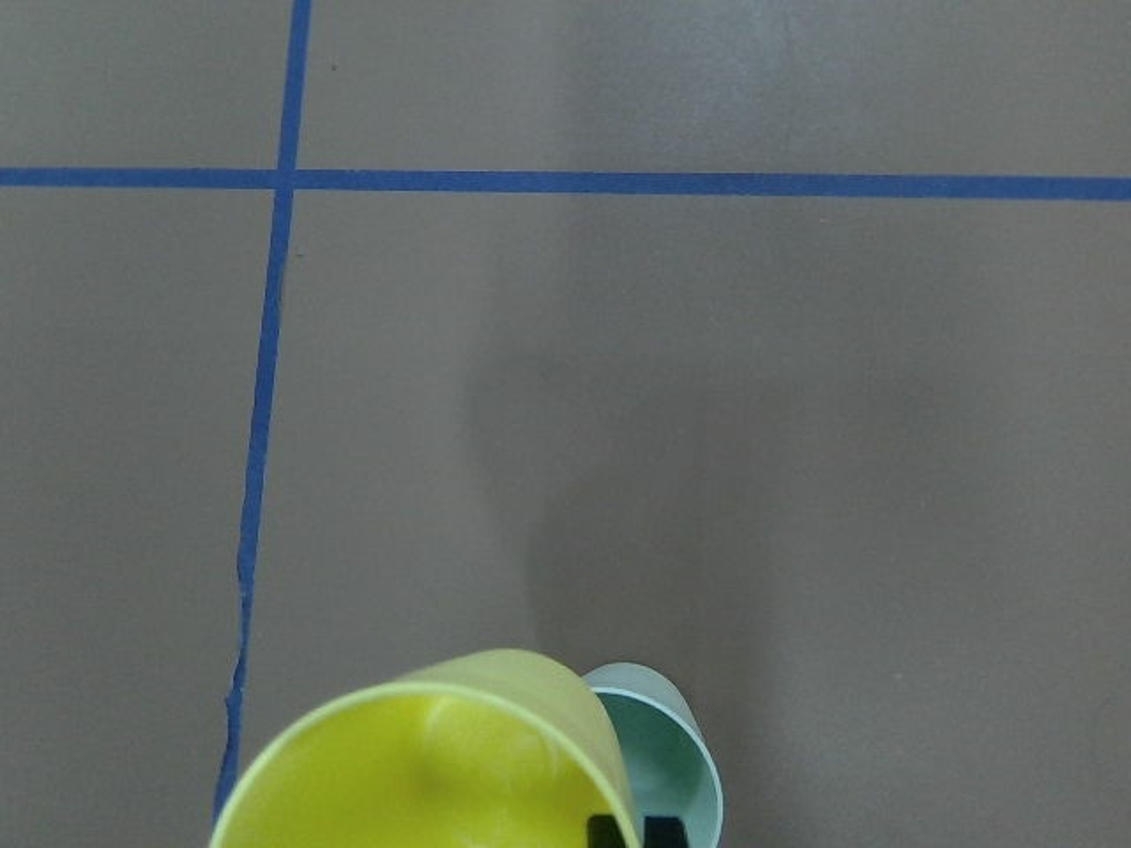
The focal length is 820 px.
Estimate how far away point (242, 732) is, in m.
0.39
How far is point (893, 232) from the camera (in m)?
0.36
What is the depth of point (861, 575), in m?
0.35
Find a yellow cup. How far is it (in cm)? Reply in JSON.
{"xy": [488, 749], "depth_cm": 21.8}
